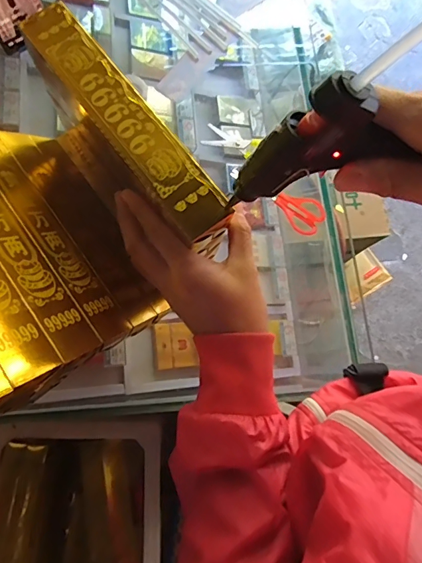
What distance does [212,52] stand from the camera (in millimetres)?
559

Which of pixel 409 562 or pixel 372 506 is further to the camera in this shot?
pixel 372 506

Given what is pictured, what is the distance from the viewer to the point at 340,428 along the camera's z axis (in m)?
0.296

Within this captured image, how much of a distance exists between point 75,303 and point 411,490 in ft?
0.801

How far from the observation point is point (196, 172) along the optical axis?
1.015 ft

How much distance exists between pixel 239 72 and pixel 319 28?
214mm

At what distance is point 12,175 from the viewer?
0.358 m

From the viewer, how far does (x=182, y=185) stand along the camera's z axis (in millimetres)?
305

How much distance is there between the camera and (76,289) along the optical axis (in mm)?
333

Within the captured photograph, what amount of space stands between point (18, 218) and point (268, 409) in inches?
9.66

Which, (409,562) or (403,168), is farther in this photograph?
(403,168)

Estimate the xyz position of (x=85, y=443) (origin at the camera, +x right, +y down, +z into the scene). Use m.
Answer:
(-0.248, 0.316, 0.837)

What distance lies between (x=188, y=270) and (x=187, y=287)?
12 millimetres

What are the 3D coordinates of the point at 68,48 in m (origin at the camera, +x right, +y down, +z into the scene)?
(-0.115, -0.188, 0.319)

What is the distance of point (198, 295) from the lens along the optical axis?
31.5cm

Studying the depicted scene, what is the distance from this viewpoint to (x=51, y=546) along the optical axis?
0.867m

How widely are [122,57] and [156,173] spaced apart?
51.1 cm

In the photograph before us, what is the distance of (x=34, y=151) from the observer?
40.5 centimetres

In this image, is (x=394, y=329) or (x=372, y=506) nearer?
(x=372, y=506)

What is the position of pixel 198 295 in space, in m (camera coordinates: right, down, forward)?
(-0.010, 0.010, 0.315)

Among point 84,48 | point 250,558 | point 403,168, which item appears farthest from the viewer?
point 84,48

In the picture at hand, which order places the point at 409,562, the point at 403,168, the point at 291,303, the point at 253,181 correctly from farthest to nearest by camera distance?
the point at 291,303
the point at 253,181
the point at 403,168
the point at 409,562

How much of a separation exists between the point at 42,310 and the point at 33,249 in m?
0.057
